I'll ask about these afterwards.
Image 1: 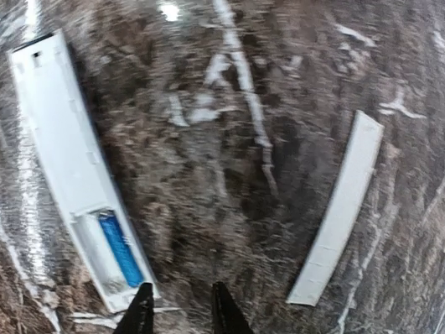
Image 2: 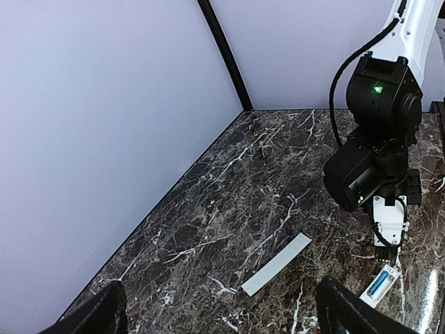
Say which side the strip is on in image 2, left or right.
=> right
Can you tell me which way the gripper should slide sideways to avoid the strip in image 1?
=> left
